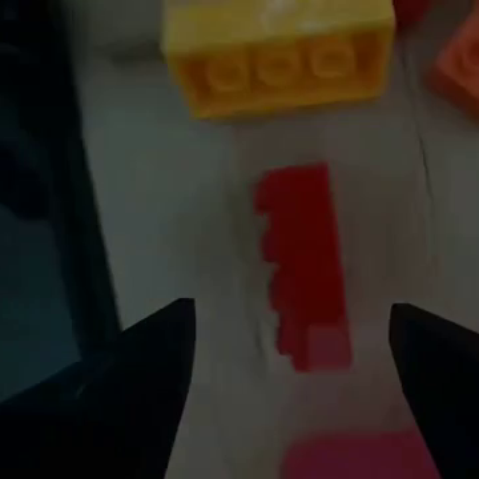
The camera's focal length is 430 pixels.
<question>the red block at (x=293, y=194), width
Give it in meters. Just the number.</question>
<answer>0.020</answer>
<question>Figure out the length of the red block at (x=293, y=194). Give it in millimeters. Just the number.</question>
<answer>63</answer>
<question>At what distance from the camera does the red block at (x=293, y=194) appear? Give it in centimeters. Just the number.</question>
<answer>12.8</answer>
